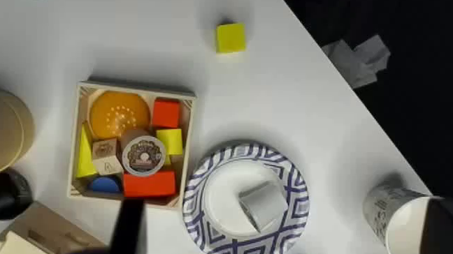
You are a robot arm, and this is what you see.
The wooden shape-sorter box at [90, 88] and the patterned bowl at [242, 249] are 26.7 cm apart.
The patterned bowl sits 63.3 cm from the camera.
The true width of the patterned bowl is 15.0 cm.
